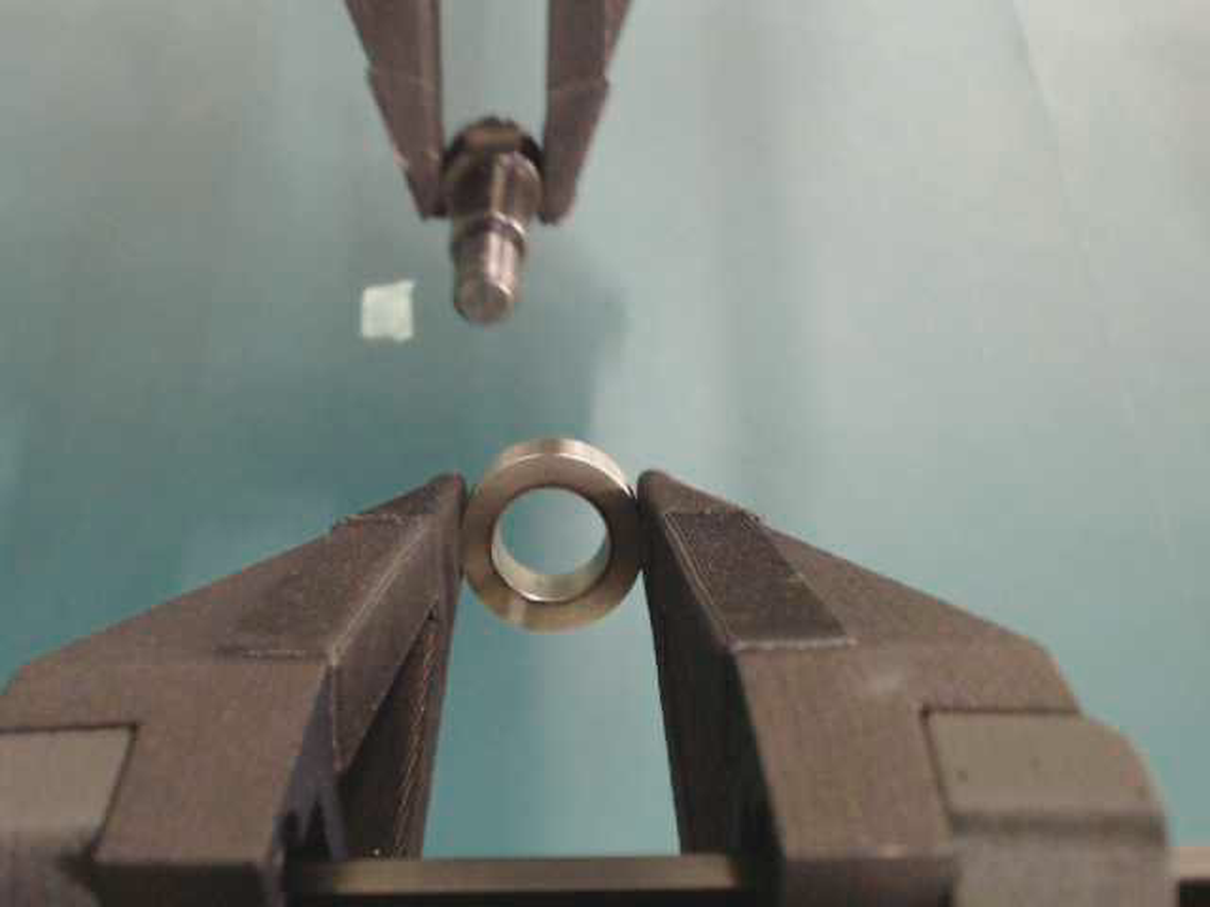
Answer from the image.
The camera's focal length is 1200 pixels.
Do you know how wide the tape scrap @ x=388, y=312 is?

0.012 m.

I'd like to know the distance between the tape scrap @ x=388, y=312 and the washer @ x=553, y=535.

0.068 m.

